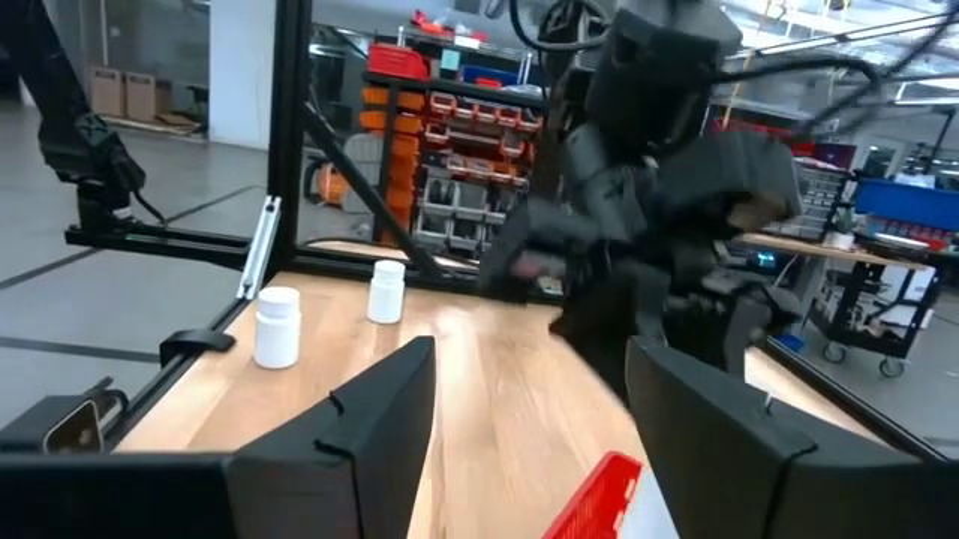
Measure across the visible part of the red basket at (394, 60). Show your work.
Physical size: about 28.0 cm
Opposite edges: (369, 57), (424, 65)
Size in pixels = sqrt((424 - 369)^2 + (65 - 57)^2) = 56 px
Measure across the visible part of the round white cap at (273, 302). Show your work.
Physical size: about 3.5 cm
Opposite edges: (258, 302), (298, 302)
Size in pixels = 298 - 258 = 40 px
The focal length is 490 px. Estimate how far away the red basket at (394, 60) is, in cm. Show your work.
Distance = focal length * physical size / size in pixels = 490 * 28.0 / 56 = 245.0 cm
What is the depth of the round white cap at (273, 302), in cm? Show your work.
Distance = focal length * physical size / size in pixels = 490 * 3.5 / 40 = 42.9 cm
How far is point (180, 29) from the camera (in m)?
4.94
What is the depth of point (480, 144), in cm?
236.3
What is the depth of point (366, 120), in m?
2.70
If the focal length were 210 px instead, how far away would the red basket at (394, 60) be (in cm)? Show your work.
Distance = focal length * physical size / size in pixels = 210 * 28.0 / 56 = 105.0 cm
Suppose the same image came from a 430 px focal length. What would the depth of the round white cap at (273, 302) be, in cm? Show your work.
Distance = focal length * physical size / size in pixels = 430 * 3.5 / 40 = 37.6 cm
